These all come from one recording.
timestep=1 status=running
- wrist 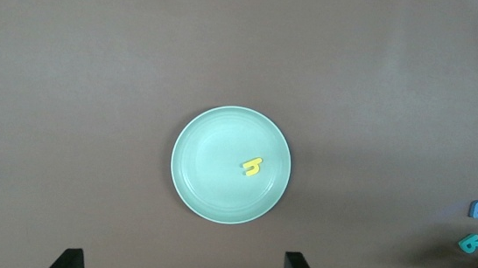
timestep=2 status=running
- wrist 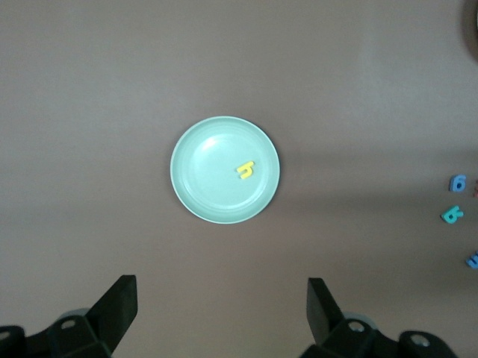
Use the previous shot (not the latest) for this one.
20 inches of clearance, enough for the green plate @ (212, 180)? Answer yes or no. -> yes
